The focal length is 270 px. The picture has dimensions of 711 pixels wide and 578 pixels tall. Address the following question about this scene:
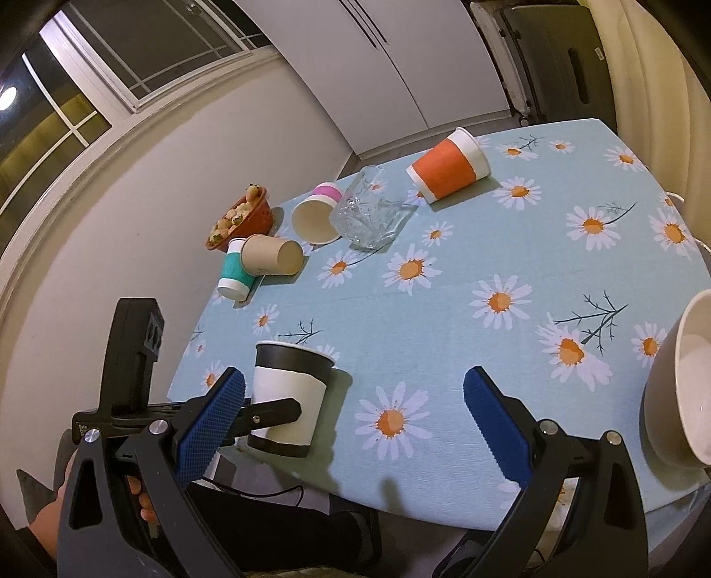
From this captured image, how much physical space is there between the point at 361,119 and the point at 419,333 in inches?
61.83

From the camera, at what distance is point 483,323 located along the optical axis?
0.673 feet

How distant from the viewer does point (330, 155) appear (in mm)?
1440

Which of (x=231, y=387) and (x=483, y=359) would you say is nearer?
(x=231, y=387)

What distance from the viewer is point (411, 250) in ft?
0.987

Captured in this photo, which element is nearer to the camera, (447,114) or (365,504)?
(365,504)

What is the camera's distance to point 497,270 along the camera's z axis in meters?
0.224

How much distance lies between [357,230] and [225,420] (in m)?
0.276

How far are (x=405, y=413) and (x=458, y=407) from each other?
0.042m

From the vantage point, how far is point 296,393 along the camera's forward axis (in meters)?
0.207

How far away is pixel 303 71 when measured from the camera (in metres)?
1.156

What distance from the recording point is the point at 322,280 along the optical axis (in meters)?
0.356

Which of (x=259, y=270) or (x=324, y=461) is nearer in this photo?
(x=324, y=461)

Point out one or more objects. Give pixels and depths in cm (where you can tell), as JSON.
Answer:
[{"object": "red food bowl", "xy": [240, 218], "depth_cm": 51.2}, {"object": "beige mug", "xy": [680, 387]}]

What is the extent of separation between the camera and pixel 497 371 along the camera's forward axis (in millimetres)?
176

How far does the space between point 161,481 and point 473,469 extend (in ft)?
0.590

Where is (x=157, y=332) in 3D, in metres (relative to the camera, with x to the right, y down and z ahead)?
(-0.168, 0.032, 0.190)

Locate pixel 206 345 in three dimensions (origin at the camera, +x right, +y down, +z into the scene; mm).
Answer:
(-264, 90, 441)
